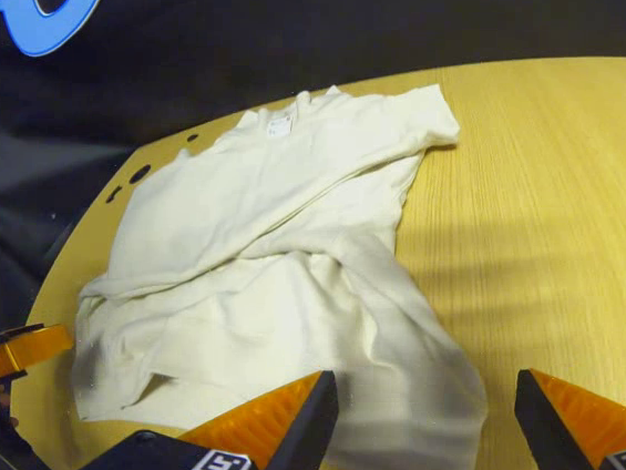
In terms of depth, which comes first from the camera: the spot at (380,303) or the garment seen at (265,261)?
The spot at (380,303), I think.

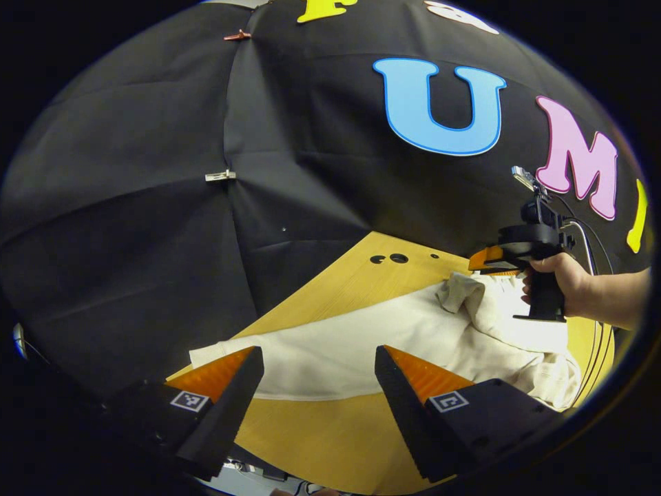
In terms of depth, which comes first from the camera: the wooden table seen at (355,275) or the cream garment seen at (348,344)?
The cream garment, I think.

